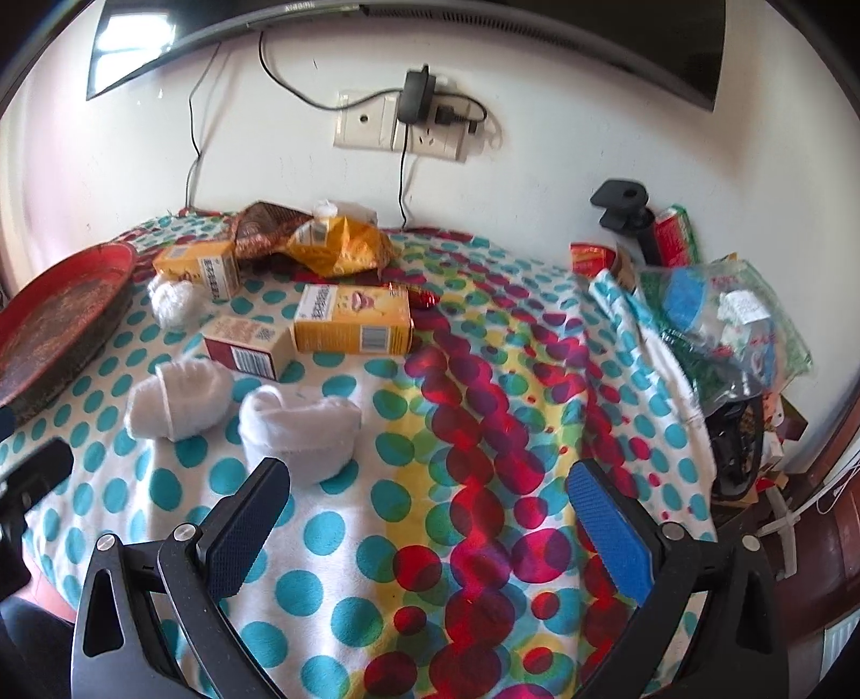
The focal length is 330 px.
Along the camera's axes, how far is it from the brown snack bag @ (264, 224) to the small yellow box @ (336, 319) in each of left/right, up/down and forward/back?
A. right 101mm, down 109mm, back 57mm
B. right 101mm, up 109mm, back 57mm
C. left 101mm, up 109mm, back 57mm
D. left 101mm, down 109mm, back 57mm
A.

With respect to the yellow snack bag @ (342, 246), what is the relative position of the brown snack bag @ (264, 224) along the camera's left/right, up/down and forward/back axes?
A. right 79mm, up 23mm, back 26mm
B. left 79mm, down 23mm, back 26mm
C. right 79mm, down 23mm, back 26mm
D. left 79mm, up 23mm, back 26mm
D.

